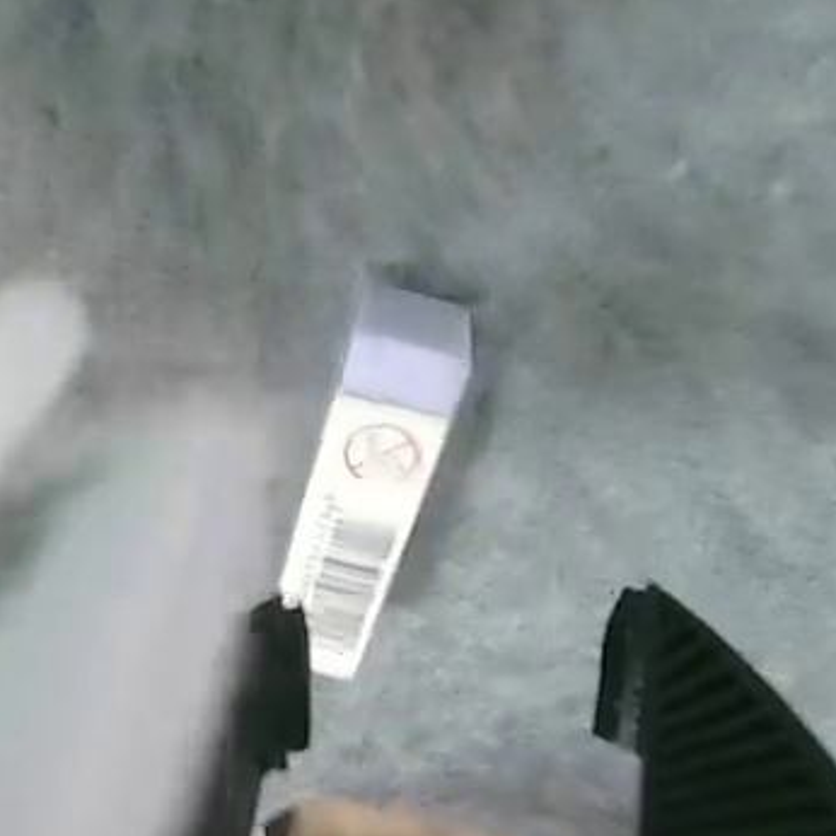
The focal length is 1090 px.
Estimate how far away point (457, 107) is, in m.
0.130
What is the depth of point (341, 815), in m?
0.214
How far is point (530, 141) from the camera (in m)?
0.132
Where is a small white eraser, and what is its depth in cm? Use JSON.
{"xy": [411, 339], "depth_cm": 13.7}
